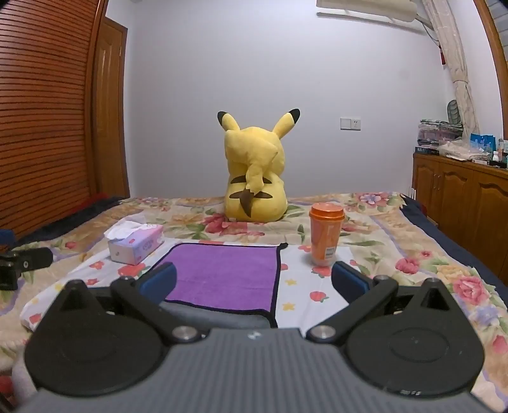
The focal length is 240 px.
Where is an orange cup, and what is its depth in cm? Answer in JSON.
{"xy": [327, 215], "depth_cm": 48.1}
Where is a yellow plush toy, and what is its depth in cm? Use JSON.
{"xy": [254, 152], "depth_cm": 78.2}
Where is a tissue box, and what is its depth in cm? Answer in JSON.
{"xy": [131, 250], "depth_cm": 50.3}
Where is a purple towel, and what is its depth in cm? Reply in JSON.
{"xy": [231, 278], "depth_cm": 47.0}
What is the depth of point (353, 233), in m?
0.725
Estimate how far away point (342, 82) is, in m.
1.562
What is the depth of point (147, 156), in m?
1.918
